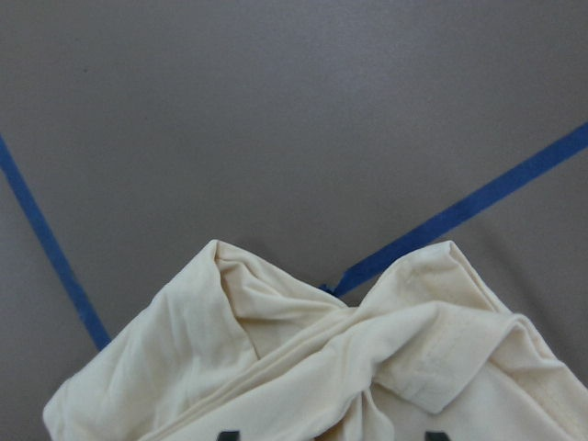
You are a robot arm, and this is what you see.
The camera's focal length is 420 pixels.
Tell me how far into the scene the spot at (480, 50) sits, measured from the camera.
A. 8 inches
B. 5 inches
A.
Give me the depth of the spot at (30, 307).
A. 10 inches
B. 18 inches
A.
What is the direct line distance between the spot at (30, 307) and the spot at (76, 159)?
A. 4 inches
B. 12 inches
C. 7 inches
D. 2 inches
A.
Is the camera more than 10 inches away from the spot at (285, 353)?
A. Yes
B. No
B.
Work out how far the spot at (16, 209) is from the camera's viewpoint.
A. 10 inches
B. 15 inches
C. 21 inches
A.
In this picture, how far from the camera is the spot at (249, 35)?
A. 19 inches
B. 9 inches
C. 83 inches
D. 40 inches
B.
